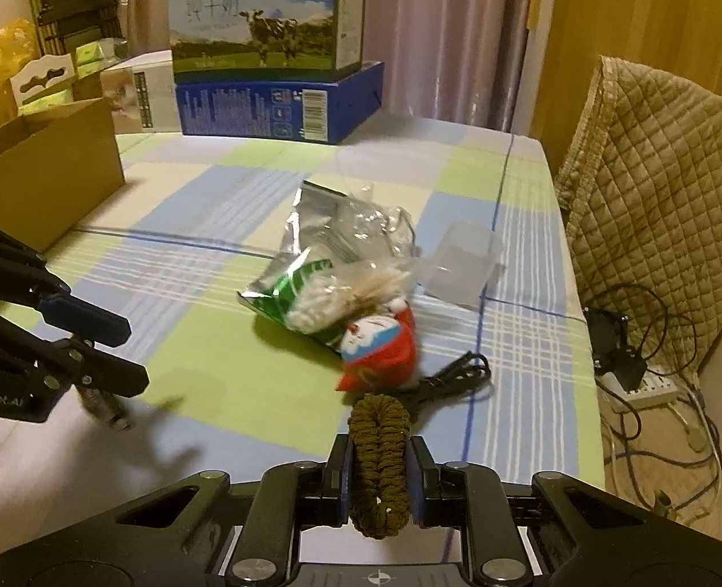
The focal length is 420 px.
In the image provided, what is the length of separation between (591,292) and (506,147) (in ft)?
1.015

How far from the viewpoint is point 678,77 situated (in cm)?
47.5

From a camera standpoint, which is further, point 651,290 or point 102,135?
point 651,290

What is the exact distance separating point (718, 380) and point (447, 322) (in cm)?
71.4

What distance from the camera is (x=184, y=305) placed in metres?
0.326

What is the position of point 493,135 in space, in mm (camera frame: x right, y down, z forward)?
(217, -271, 659)

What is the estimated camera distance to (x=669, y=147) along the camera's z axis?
1.698 feet

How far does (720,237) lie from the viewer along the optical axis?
0.546m

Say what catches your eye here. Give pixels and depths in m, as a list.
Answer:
- cardboard box [38, 178]: 0.356 m

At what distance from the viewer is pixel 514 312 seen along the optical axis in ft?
1.076

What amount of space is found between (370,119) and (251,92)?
0.208 metres

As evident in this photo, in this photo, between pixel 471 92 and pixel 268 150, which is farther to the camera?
pixel 471 92

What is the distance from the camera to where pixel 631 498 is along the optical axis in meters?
0.494

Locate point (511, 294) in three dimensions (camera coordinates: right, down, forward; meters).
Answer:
(0.127, -0.001, 0.345)

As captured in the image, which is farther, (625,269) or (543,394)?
(625,269)

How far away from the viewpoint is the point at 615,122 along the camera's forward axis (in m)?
0.536

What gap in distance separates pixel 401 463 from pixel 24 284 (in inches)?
7.94

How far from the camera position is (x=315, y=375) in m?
0.275
